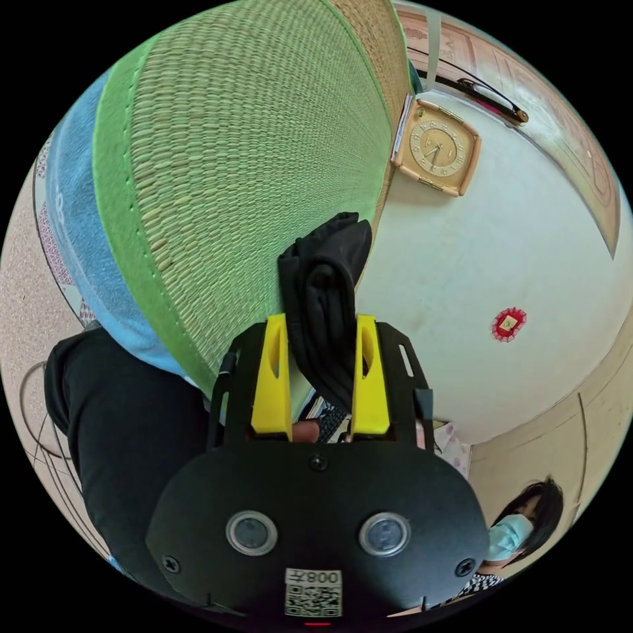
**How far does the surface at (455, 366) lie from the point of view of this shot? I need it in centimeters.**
138.8 cm

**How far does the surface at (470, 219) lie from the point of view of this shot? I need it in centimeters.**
72.0 cm

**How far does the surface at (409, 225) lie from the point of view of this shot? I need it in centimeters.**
91.0 cm

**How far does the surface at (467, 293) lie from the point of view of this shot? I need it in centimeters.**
98.4 cm

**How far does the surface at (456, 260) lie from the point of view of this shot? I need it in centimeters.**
90.1 cm

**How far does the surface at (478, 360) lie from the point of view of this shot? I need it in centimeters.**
124.4 cm

